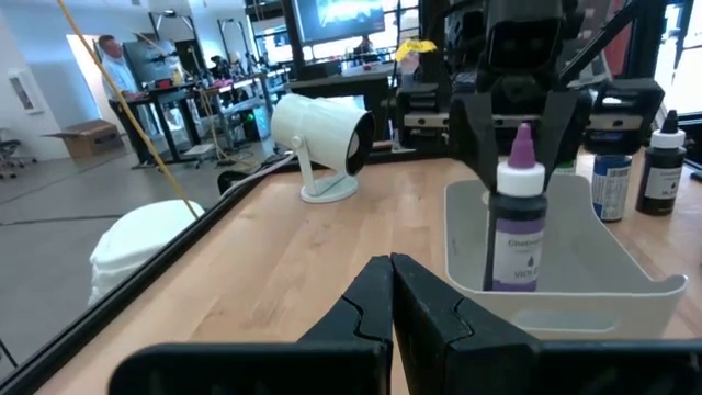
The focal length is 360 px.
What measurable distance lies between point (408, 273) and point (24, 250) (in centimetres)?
369.1

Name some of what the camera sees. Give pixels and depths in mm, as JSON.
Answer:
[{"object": "violet food coloring bottle", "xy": [518, 224], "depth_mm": 218}]

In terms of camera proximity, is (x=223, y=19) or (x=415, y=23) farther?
(x=223, y=19)

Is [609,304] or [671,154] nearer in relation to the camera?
[609,304]

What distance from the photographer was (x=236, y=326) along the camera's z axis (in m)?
0.36

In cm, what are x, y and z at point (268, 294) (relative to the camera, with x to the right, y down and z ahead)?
(-9.7, 10.6, 40.4)

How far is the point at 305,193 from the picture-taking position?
0.64 meters

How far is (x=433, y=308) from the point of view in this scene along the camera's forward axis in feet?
0.23

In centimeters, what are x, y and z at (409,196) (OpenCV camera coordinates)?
(9.2, -0.7, 58.6)

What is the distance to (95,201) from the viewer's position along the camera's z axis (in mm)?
3573

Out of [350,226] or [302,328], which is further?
[350,226]

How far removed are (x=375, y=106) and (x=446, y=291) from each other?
1176 mm

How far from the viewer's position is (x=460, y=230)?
0.40 meters

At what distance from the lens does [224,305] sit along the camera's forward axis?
40.0 centimetres

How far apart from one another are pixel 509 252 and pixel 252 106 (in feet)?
15.34

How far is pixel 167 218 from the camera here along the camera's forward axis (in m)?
1.26

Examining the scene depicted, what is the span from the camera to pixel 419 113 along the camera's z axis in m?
0.29

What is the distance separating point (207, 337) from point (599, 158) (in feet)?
1.54
